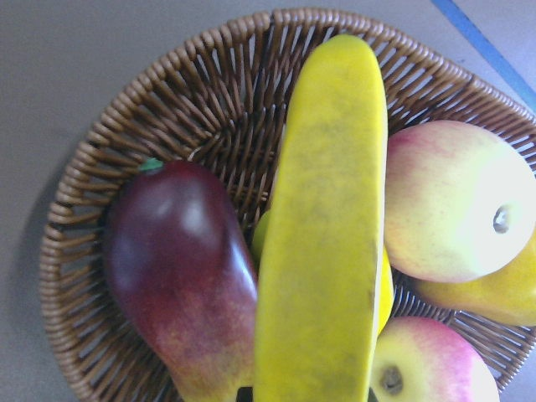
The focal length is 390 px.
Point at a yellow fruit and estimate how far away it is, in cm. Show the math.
Pixel: (321, 263)
Opposite edges: (270, 216), (382, 223)
Apparent size = √((382 - 270)² + (223 - 216)²) = 112 px
True size ≈ 3.5 cm
Depth = focal length · true size / apparent size = 390 · 3.5 / 112 = 12.2 cm
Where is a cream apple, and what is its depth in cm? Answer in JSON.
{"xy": [461, 188], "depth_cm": 16.6}
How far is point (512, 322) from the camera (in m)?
0.226
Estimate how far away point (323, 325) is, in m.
0.115
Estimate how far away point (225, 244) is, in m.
0.150
